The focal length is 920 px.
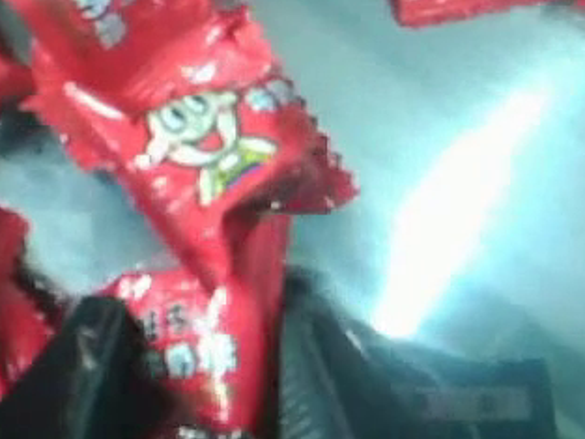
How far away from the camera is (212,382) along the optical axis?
0.099m

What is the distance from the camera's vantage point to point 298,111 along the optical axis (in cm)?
11.4

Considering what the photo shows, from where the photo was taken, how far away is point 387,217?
132mm

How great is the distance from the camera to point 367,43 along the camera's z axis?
0.129 meters

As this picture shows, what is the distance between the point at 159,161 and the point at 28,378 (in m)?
0.030

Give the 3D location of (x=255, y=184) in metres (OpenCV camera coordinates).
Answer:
(-0.004, -0.004, 0.108)

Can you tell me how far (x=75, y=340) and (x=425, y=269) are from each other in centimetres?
5.4

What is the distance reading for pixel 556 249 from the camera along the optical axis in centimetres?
13.5

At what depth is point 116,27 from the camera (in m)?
0.115

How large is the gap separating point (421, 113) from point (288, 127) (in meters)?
0.028

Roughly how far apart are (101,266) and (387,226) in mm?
40

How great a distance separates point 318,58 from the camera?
0.129 meters

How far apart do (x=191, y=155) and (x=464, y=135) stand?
0.043m

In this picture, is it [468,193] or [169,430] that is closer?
[169,430]

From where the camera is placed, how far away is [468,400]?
135 mm

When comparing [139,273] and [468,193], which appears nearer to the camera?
[139,273]

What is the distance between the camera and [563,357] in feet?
0.450

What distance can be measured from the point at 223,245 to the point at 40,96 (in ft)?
0.109

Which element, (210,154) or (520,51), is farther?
(520,51)

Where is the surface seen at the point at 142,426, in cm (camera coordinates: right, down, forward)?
(-1.7, 2.3, 10.4)

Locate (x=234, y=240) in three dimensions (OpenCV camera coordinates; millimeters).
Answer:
(-7, 2, 104)
